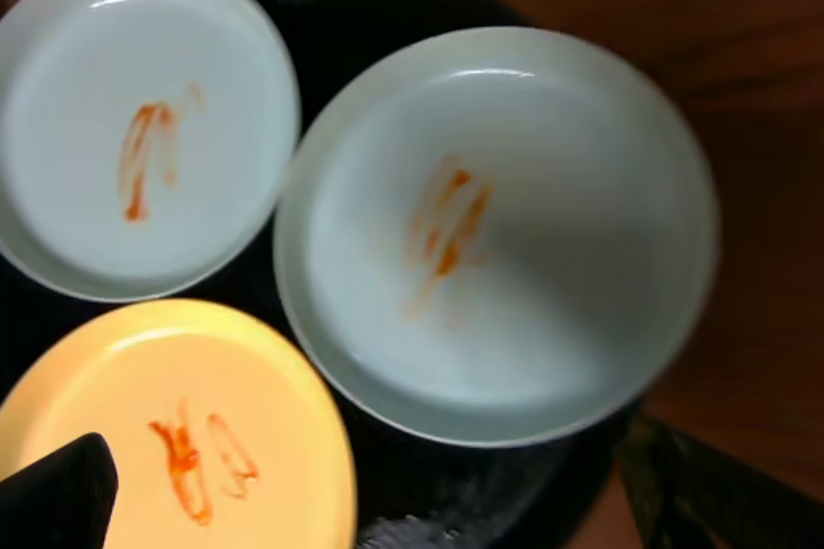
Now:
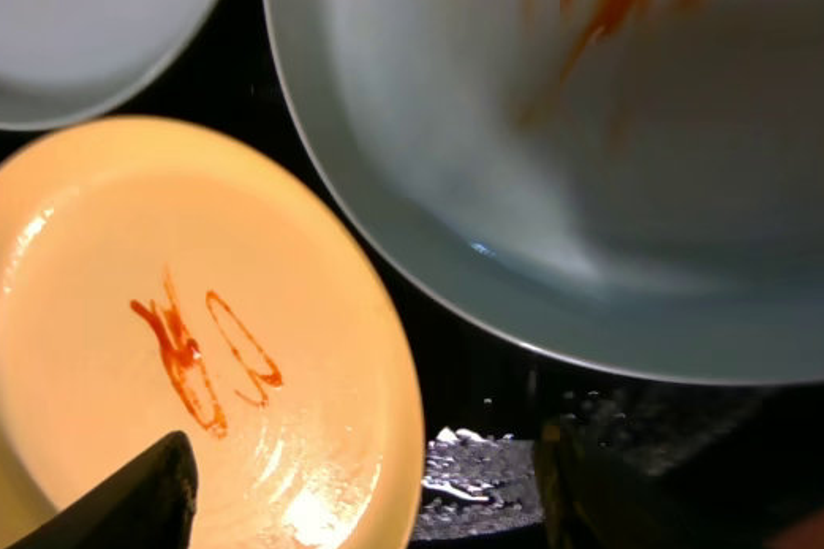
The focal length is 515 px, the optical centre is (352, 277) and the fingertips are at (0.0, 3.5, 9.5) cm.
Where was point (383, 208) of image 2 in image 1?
[335, 358]
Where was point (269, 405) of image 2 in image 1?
[245, 497]
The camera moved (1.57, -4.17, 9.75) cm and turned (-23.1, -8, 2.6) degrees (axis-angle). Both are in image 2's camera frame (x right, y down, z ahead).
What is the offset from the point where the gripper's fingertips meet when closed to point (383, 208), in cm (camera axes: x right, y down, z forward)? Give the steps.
Same point in image 1: (335, 358)
Lens distortion: small
With the camera's turn undone = (335, 358) rotated by (23.1, 8, -2.6) degrees = (407, 146)
Shift in y = 146 - 208 = -62 px
Pixels from centre = 146 - 277 = -131 px
Depth = (focal length × move down - pixels from centre × move ahead) / shift = (515 × (-4.17) - (-131) × 9.75) / (-62) = (-2147.55 - (-1277.25)) / (-62) = -870.3 / (-62) = 14.0 cm
Right of the camera = (x - centre x) × depth / focal length = (383 - 352) × 14.0 / 515 = 0.8 cm
Down from the camera = (y - centre y) × depth / focal length = (208 - 277) × 14.0 / 515 = -1.9 cm
From the fingertips = (right, down, depth) - fingertips = (0.8, -1.9, 14.0) - (0.0, 3.5, 9.5) = (0.8, -5.4, 4.5) cm
Between the fingers? no
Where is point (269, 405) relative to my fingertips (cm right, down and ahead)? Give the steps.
Same point in image 1: (245, 497)
Lens distortion: small
With the camera's turn undone = (245, 497) rotated by (23.1, 8, -2.6) degrees = (329, 278)
Shift in y = 278 - 405 = -127 px
Pixels from centre = 278 - 277 = 1 px
Depth = (focal length × move down - pixels from centre × move ahead) / shift = (515 × (-4.17) - 1 × 9.75) / (-127) = (-2147.55 - 9.75) / (-127) = -2157.3 / (-127) = 17.0 cm
Right of the camera = (x - centre x) × depth / focal length = (269 - 352) × 17.0 / 515 = -2.7 cm
Down from the camera = (y - centre y) × depth / focal length = (405 - 277) × 17.0 / 515 = 4.2 cm
From the fingertips = (right, down, depth) - fingertips = (-2.7, 4.2, 17.0) - (0.0, 3.5, 9.5) = (-2.7, 0.7, 7.5) cm
Between the fingers? no
